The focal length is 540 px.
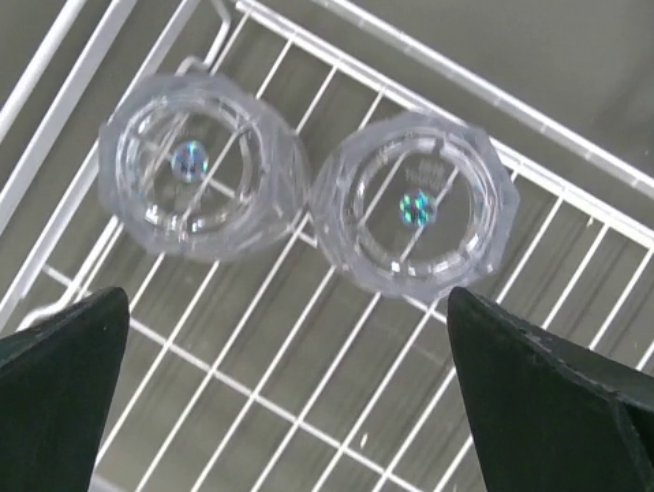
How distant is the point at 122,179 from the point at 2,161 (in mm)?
184

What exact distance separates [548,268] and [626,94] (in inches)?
4.37

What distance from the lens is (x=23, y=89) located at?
174 millimetres

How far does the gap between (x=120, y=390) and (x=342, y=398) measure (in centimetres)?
13.4

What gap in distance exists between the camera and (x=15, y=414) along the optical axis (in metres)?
0.087

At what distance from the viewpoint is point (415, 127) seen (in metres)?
0.186

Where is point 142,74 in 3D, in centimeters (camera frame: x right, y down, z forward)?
(-11.0, -10.2, 30.9)

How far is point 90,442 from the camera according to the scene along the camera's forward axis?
121mm

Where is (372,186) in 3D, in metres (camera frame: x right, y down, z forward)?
(0.016, -0.021, 0.189)

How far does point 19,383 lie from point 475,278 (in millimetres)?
144

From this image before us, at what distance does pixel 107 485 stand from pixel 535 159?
0.305m

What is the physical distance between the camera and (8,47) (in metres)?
0.310

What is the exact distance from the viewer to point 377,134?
0.616 feet

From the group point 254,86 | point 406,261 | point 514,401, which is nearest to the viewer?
point 514,401

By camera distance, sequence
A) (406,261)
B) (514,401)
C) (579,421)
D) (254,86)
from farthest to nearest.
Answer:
(254,86) > (406,261) > (514,401) > (579,421)

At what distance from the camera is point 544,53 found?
12.35 inches

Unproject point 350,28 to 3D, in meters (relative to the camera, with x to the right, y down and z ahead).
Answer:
(0.014, -0.129, 0.312)

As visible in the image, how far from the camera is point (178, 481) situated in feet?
1.072

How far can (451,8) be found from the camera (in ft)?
1.023

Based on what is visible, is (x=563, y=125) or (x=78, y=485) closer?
(x=78, y=485)

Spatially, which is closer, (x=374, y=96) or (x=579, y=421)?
(x=579, y=421)

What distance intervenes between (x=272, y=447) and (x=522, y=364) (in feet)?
0.828

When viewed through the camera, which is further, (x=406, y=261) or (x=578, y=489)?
(x=406, y=261)
